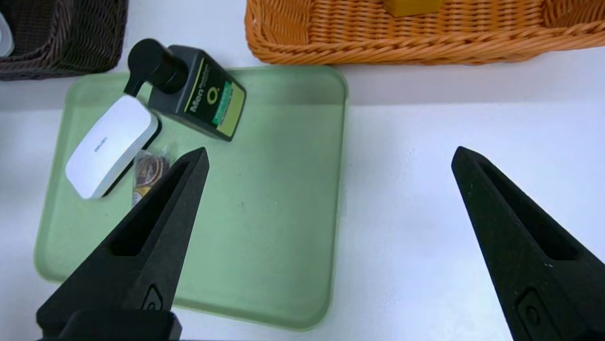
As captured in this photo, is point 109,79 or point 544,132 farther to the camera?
point 109,79

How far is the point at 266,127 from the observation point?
361 millimetres

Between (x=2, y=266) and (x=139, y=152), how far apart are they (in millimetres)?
263

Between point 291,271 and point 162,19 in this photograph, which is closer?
point 291,271

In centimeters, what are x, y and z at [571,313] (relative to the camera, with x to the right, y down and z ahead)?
(5.2, 2.8, 6.2)

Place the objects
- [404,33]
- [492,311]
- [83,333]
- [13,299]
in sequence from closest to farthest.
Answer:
[83,333] → [492,311] → [404,33] → [13,299]

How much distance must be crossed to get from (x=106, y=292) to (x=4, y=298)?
520 mm

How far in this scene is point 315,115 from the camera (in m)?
0.349

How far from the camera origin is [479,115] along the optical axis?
308 millimetres

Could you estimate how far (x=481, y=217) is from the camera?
0.098m

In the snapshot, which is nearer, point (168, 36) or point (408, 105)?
point (408, 105)

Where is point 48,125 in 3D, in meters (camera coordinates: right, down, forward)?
(-0.361, -0.063, 0.454)

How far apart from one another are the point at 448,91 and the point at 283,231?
0.714ft

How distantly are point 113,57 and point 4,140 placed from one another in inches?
8.74

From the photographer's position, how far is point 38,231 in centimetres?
42.5

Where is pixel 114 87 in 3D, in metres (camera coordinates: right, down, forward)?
(-0.252, -0.111, 0.430)

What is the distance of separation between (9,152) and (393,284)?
553 millimetres

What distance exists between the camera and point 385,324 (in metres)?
0.295

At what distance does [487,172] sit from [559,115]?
0.262 meters

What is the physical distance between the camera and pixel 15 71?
0.357m

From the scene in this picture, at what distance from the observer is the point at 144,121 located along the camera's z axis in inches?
14.69

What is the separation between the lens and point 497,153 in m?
0.298

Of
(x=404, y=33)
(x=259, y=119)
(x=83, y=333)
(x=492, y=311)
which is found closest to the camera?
(x=83, y=333)
